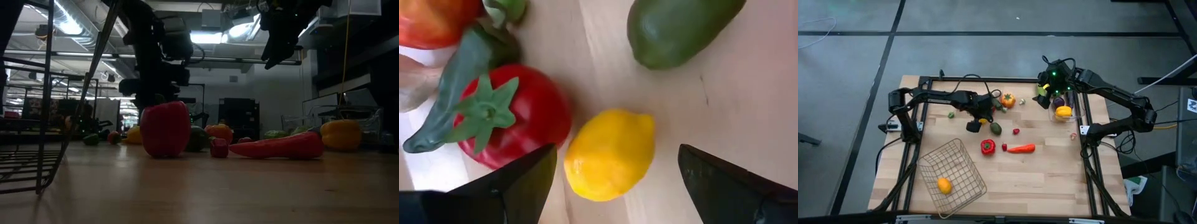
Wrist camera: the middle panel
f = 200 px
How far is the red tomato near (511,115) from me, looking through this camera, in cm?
11.0 centimetres

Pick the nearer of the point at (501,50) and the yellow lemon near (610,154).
the yellow lemon near (610,154)

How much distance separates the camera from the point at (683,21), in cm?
10.2 centimetres

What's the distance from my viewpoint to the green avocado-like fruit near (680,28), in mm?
102 millimetres

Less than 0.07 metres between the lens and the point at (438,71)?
no

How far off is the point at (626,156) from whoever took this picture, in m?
0.114 metres

